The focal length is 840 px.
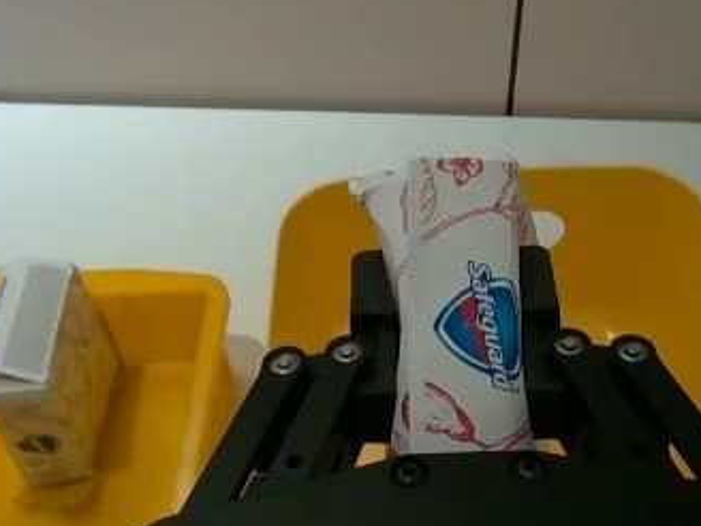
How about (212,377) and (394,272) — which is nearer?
(394,272)

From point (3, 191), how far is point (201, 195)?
0.131 meters

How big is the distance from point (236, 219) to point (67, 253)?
0.105m

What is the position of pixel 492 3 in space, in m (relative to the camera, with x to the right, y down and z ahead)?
(0.087, -0.158, 0.496)

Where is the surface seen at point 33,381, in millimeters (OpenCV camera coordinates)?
(-129, 48, 360)

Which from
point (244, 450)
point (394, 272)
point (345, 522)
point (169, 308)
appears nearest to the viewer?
point (345, 522)

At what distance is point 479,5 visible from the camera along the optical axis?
499mm

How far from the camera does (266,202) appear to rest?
1.830 ft

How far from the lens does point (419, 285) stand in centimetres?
16.2

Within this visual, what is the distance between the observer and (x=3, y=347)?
0.360m

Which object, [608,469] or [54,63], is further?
[54,63]

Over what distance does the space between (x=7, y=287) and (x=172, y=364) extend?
0.389 feet

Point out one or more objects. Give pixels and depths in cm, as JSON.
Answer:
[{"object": "red-patterned packet", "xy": [460, 302], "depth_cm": 15.9}]

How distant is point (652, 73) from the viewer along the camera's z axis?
1.736ft

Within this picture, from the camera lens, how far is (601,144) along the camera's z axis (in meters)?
0.571

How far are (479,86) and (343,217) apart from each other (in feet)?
0.661

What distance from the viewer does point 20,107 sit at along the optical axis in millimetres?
613

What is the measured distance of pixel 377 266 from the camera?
17.3 centimetres
